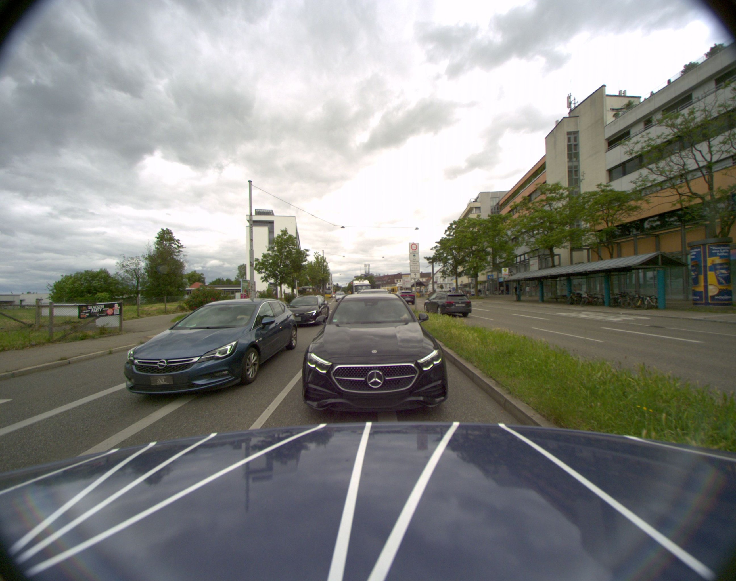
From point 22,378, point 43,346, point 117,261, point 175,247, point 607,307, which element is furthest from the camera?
point 175,247

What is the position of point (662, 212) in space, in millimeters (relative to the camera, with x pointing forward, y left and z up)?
(24204, -27389, 7562)

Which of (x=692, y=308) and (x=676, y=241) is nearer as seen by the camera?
(x=692, y=308)

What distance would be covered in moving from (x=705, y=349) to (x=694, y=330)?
5.37m

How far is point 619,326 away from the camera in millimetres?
12295

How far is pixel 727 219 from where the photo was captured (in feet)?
55.2

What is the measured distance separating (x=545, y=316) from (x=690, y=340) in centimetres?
789

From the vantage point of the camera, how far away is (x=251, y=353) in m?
4.51

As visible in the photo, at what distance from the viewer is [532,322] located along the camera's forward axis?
13.3 meters

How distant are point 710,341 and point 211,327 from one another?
50.1 ft

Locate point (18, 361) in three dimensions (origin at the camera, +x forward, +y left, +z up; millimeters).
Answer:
(6671, 9054, -1761)

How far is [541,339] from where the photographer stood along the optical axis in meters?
8.69

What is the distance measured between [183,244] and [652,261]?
71.1 metres

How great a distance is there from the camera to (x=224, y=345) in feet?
13.8

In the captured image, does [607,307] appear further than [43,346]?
Yes

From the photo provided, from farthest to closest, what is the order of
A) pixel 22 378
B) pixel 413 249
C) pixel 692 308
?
pixel 692 308 > pixel 413 249 > pixel 22 378

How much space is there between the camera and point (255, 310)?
216 inches

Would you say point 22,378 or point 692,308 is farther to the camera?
point 692,308

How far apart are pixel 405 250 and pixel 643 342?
32.0 ft

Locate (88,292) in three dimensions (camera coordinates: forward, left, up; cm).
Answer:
(3787, 4122, 20)

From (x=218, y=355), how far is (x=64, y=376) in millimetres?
5006

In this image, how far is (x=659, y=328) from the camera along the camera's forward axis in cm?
1166

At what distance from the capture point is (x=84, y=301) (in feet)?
120
